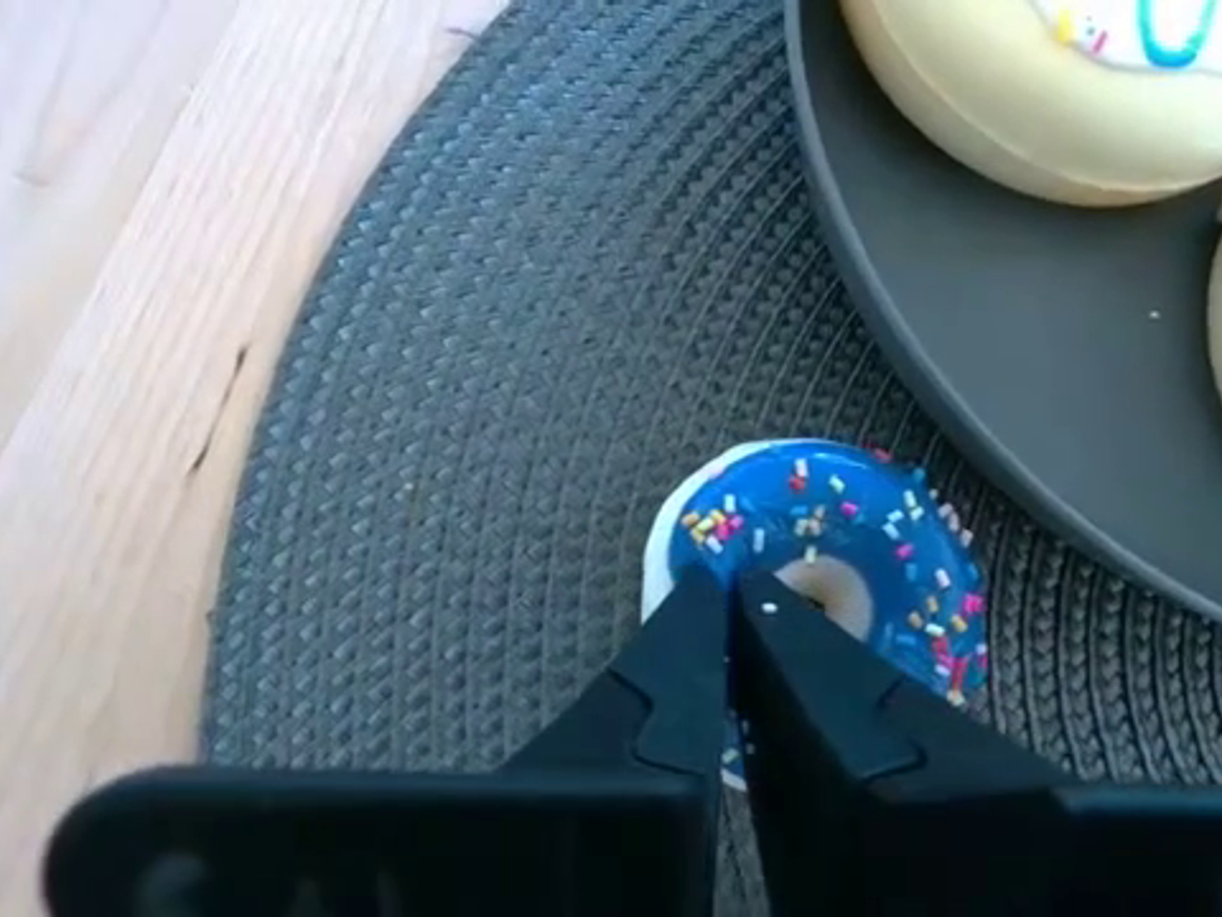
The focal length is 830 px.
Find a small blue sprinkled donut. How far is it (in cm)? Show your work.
Pixel: (828, 566)
Edges: (662, 507), (983, 596)
Size in pixels = sqrt((983 - 662)^2 + (596 - 507)^2) = 333 px
Actual size: about 4.5 cm
Depth = focal length * actual size / size in pixels = 830 * 4.5 / 333 = 11.2 cm
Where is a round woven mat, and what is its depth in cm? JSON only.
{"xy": [467, 436], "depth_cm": 12.4}
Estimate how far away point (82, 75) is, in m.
0.13
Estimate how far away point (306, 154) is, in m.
0.13
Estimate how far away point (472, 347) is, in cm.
12.7
